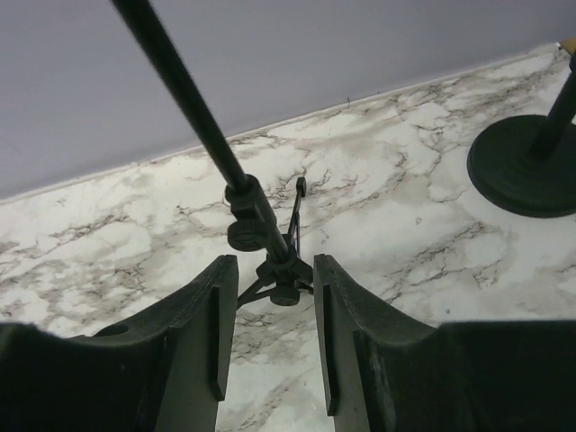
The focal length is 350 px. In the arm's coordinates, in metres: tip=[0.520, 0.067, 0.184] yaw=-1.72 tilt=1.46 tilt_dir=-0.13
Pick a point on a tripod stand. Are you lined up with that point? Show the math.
Tripod stand: pixel (246, 200)
Going straight down, the gripper lands at: (331, 353)
Gap right in the image: about -0.017 m
Gap up in the image: about 0.039 m
Image right, in the arm's axes = (cos(yaw), sin(yaw)) = (cos(-1.72), sin(-1.72)) = (-0.149, -0.989)
Image up, in the arm's axes = (-sin(yaw), cos(yaw)) = (0.989, -0.149)
Move = gap right * image right + gap up * image up = -0.017 * (-0.149, -0.989) + 0.039 * (0.989, -0.149) = (0.041, 0.011) m
Target = tip + move = (0.520, 0.067) + (0.041, 0.011) = (0.561, 0.078) m
Length of the move = sqrt(0.041^2 + 0.011^2) = 0.042 m
Lined up (within 0.02 m)? 0.042 >= 0.02, so no
